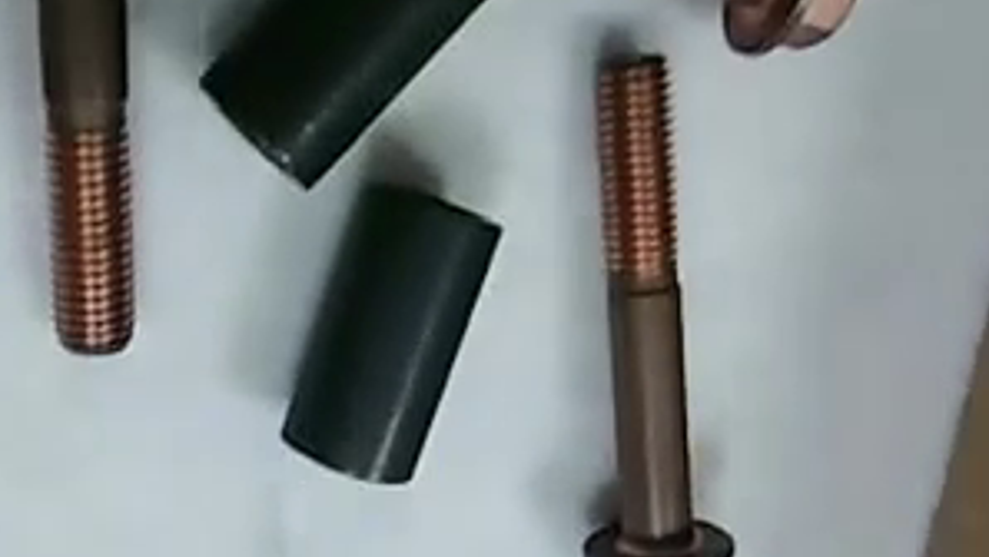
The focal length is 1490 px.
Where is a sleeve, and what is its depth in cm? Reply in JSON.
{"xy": [393, 319], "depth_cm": 17.7}
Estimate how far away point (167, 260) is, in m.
0.183
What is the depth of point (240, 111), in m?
0.166
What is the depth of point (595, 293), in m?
0.202
